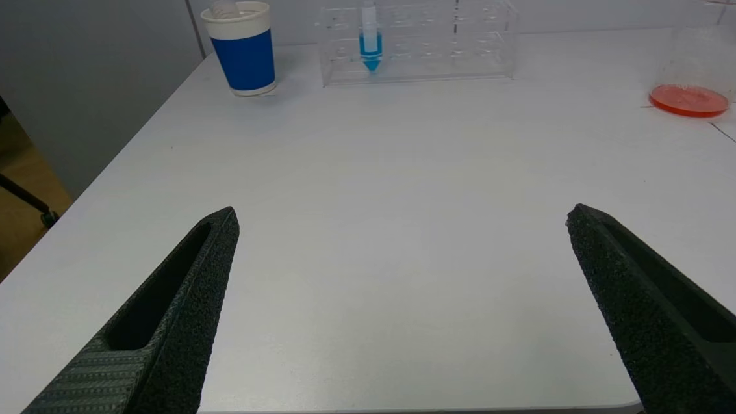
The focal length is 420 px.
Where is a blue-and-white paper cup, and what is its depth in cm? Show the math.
Pixel: (241, 39)
Edges: (218, 55), (271, 42)
Span in the image = √((271 - 218)² + (55 - 42)²) = 55 px
True span ≈ 6.4 cm
Distance = focal length · true span / span in the image = 420 · 6.4 / 55 = 48.9 cm
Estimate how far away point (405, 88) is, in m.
0.515
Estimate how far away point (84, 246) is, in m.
0.323
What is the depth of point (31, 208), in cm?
170.2
